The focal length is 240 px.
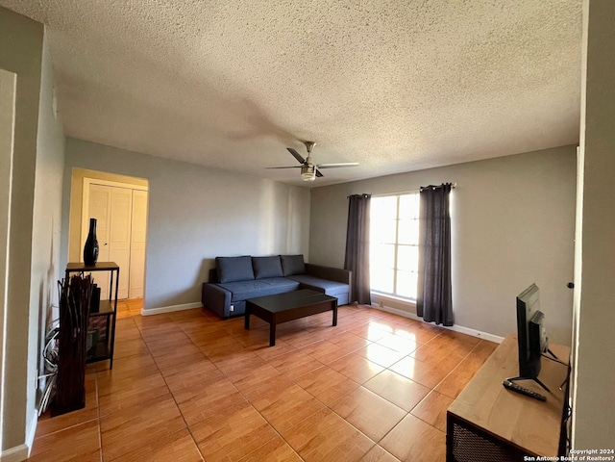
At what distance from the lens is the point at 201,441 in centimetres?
151

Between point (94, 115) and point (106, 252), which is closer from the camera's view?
point (94, 115)

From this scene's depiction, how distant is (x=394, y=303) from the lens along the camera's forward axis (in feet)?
13.7

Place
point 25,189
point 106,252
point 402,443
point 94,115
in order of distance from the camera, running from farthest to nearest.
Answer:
1. point 106,252
2. point 94,115
3. point 402,443
4. point 25,189

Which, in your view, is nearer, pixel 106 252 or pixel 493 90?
pixel 493 90

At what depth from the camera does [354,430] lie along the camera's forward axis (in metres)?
1.62

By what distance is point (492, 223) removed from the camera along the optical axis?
317 cm

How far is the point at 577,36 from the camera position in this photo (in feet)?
4.13

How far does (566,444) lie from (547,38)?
2.00 metres

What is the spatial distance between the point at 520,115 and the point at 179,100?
293cm

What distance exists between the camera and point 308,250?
5820 mm

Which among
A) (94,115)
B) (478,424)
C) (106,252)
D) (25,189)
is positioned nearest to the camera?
(478,424)

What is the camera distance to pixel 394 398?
196 centimetres

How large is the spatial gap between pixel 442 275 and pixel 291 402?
2.73 metres

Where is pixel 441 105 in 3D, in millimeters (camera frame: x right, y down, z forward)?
(1090, -1020, 1966)

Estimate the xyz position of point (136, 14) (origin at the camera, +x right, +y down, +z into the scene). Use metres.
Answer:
(-0.88, -1.12, 1.25)

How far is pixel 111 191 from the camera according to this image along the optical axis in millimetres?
4254

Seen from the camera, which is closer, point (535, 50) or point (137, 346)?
point (535, 50)

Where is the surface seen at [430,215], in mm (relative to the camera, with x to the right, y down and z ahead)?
(1867, -240, 3656)

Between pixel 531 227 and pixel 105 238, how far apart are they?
249 inches

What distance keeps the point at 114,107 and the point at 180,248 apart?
2.25 meters

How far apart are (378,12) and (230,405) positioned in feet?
8.64

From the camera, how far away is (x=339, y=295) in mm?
4383
